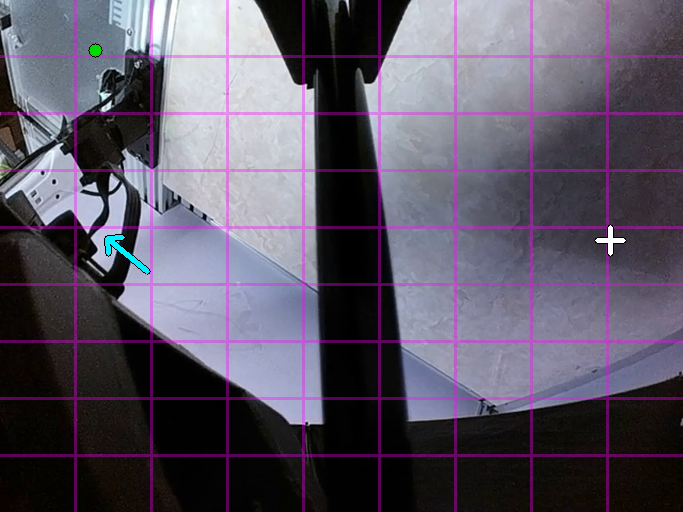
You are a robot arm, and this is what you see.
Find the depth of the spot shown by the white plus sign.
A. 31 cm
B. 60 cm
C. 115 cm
A
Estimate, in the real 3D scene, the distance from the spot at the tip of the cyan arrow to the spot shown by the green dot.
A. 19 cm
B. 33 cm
B
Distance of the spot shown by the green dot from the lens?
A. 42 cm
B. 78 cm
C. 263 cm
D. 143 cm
A
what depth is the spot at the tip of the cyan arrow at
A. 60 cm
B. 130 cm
A
